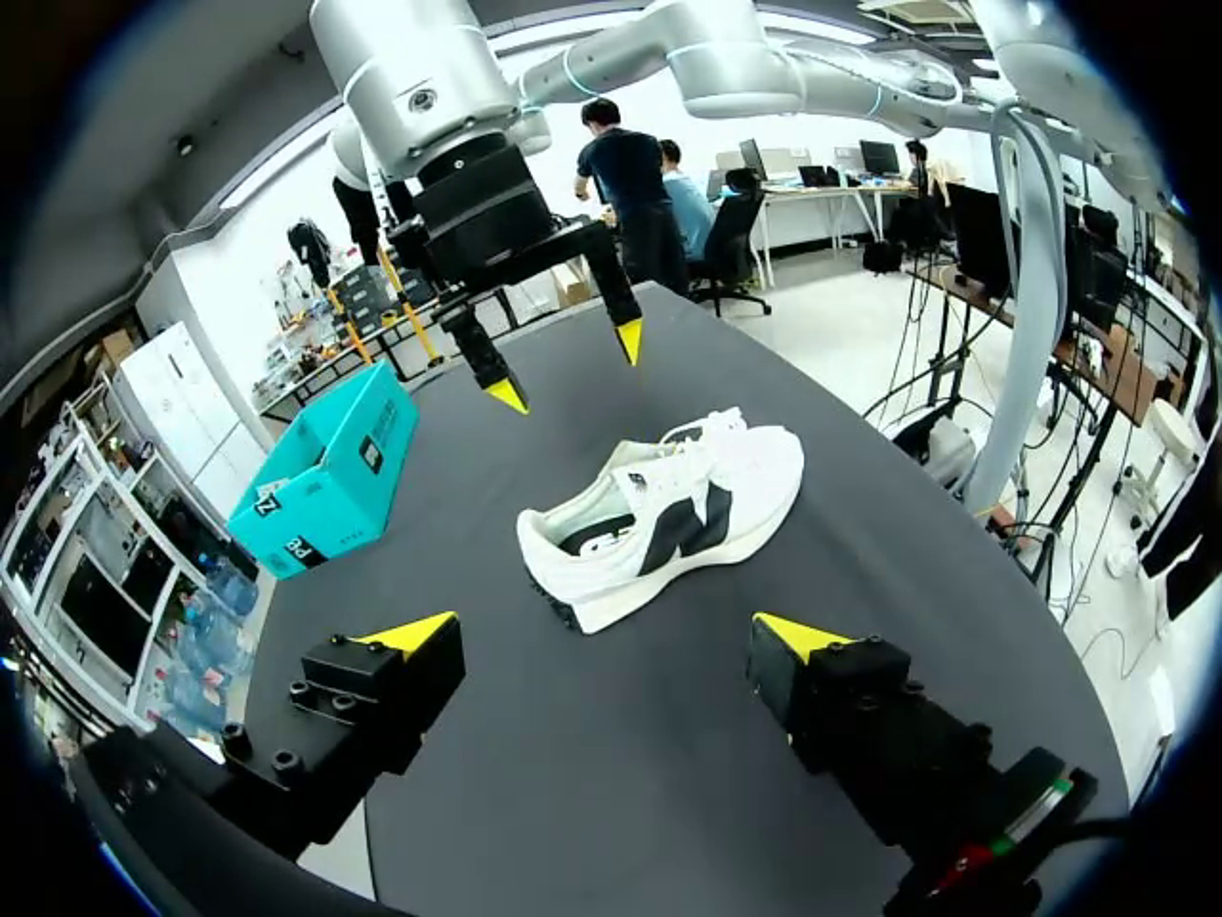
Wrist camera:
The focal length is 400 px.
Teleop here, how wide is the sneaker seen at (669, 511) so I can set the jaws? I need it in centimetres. It's about 12.3 centimetres across.
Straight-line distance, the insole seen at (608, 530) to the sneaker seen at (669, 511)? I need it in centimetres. About 7.5 centimetres, straight-line.
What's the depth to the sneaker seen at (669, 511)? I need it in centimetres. It's about 32.0 centimetres away.
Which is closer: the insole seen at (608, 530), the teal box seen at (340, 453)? The insole, it seems.
